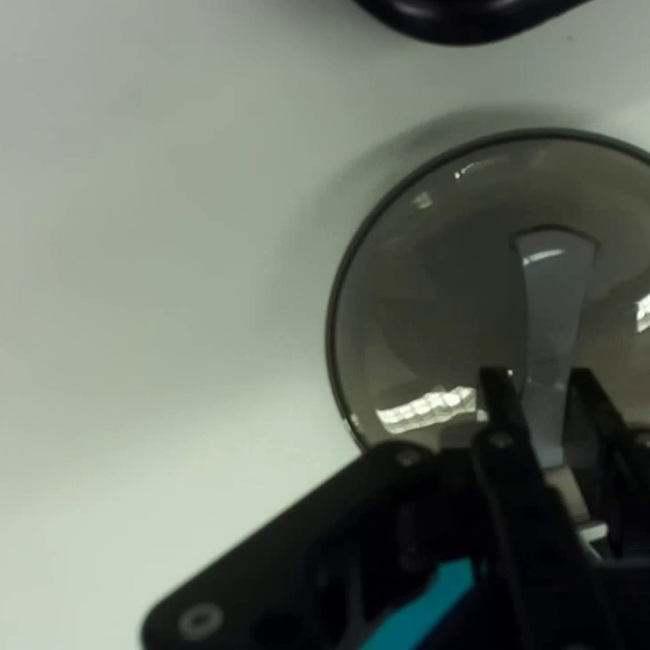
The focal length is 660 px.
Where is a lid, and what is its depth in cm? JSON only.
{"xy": [443, 298], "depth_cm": 17.9}
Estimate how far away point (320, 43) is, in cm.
17.5
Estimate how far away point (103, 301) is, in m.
0.198
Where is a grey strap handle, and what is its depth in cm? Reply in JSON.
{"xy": [554, 280], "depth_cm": 16.5}
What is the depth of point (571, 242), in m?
0.163
